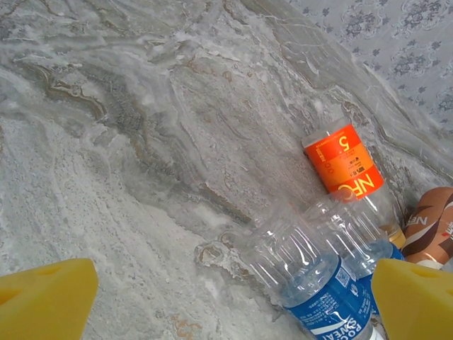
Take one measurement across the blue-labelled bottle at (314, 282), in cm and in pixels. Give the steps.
Actual size ≈ 6.3 cm
Opposite edges: (286, 308), (341, 260)
Size in the image = √((341 − 286)² + (308 − 260)²) = 73 px
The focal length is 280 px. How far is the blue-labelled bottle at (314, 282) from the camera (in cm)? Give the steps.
Distance from the camera = focal length × actual size ÷ size in the image = 280 × 6.3 ÷ 73 = 24.2 cm
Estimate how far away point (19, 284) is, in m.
0.072
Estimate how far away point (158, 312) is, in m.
0.222
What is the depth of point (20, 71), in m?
0.246
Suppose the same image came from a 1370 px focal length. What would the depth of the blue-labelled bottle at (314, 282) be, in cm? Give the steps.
Distance from the camera = focal length × actual size ÷ size in the image = 1370 × 6.3 ÷ 73 = 118.2 cm
